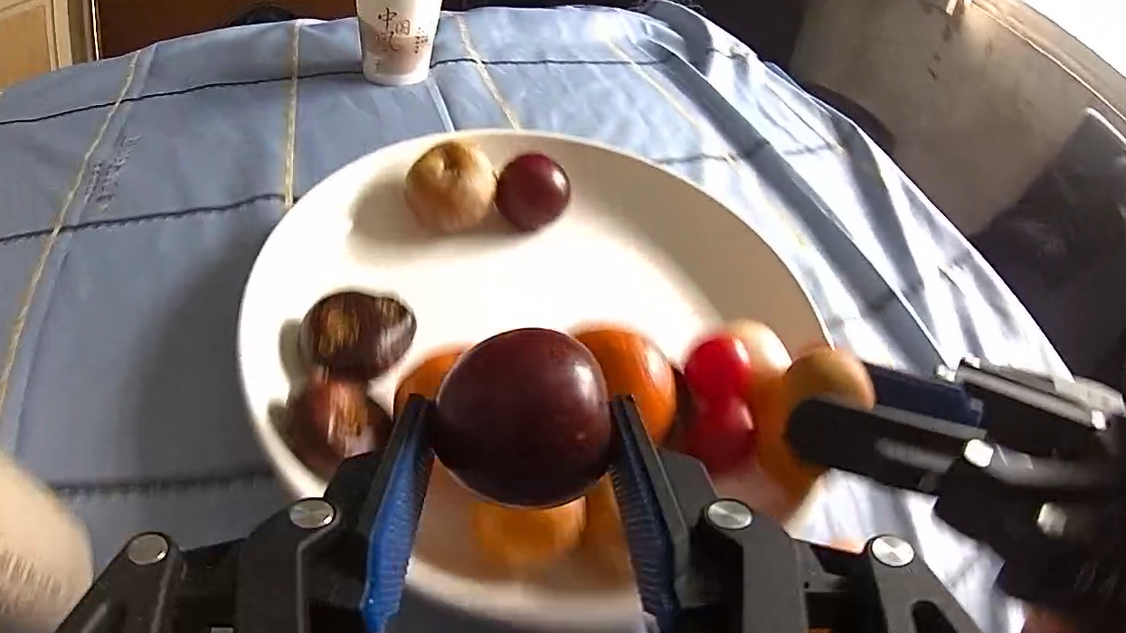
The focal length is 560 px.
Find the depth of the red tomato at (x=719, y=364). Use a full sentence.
The distance from the camera to the red tomato at (x=719, y=364) comes out to 7.6 inches.
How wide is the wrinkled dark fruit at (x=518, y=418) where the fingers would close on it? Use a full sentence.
The estimated width of the wrinkled dark fruit at (x=518, y=418) is 1.4 inches.
